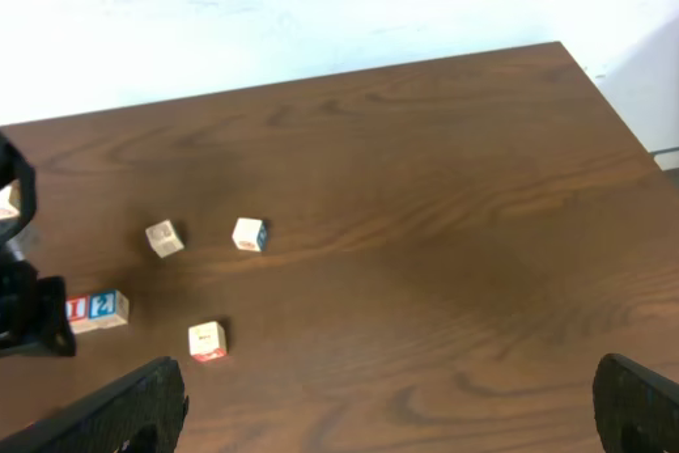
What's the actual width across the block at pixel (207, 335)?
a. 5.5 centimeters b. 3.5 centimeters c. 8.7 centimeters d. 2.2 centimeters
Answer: b
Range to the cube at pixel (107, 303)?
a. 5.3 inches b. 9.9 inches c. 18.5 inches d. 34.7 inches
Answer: c
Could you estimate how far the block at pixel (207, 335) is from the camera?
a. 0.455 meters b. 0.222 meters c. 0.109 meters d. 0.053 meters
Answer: a
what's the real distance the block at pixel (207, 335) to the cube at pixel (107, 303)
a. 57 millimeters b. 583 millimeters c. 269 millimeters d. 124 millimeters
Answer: d
